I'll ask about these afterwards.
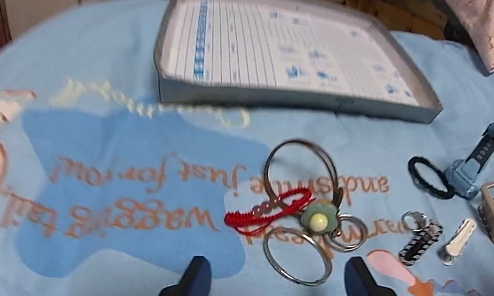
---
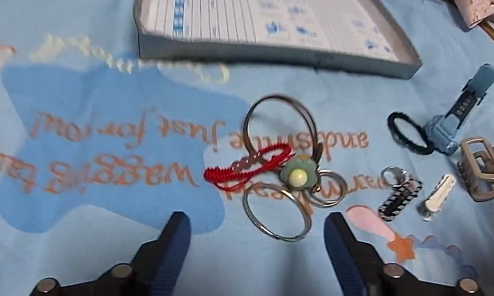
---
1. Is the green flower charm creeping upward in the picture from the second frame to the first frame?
no
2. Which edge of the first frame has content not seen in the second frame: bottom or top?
top
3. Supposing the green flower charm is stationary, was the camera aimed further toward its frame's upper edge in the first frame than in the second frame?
yes
